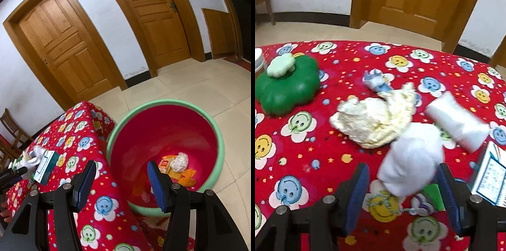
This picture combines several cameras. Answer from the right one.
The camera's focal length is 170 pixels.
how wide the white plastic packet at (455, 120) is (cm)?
roughly 3.4 cm

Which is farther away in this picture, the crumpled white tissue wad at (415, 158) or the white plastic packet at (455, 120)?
the white plastic packet

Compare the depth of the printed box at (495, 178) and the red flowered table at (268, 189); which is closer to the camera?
the red flowered table

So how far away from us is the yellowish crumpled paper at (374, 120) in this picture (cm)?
roughly 13.3 cm

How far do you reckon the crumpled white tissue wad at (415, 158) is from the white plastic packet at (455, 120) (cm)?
roughly 7.3 cm

